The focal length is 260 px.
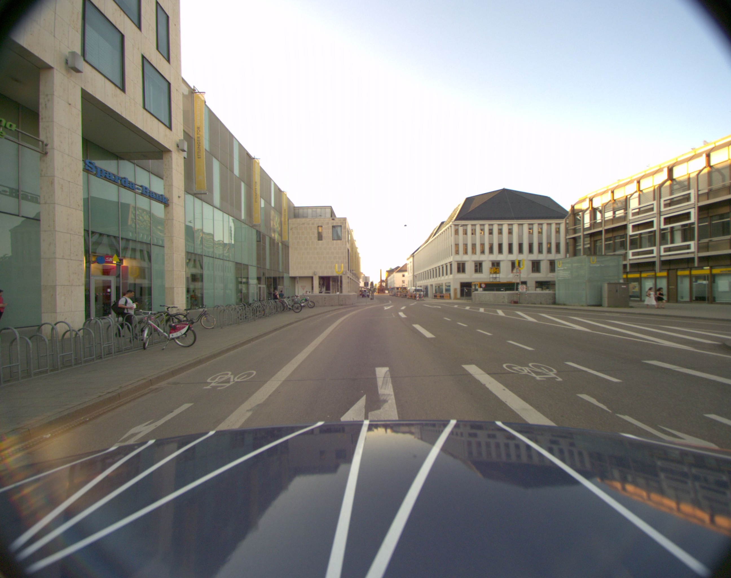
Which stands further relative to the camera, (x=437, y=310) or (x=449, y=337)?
(x=437, y=310)

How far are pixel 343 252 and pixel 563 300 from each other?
3073 cm

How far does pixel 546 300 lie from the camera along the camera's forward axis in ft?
79.1

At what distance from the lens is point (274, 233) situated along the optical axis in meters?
36.8

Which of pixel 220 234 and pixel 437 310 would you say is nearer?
pixel 437 310

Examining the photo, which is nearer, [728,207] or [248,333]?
[248,333]

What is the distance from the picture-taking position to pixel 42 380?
16.8 feet

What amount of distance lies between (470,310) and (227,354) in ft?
48.9

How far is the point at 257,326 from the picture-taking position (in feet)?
39.7

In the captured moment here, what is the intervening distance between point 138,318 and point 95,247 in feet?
33.6

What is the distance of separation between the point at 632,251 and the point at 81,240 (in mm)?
39965

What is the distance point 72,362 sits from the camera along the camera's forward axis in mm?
6438

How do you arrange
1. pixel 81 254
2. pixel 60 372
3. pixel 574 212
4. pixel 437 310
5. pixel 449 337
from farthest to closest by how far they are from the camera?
pixel 574 212, pixel 437 310, pixel 81 254, pixel 449 337, pixel 60 372

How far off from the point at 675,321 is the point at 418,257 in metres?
65.0

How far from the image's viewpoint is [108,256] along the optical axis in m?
13.5

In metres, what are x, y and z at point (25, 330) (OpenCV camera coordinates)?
(-13.63, 1.55, 10.25)

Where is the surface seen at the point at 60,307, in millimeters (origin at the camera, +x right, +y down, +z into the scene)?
(-10385, 542, 8700)

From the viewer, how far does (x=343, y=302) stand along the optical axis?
86.2ft

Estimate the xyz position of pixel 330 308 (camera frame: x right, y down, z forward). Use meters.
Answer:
(-3.37, 1.48, 23.65)

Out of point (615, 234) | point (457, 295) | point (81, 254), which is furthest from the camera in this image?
point (457, 295)

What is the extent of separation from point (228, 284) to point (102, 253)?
446 inches

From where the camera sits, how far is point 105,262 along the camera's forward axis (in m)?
13.2

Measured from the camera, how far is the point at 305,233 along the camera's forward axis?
43596 mm
